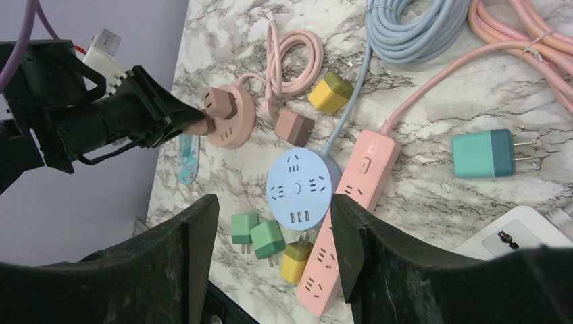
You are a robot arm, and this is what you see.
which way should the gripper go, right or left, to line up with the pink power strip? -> Right.
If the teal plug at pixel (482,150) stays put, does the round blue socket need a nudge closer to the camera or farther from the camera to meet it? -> Closer.
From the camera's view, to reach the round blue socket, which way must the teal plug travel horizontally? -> Left.
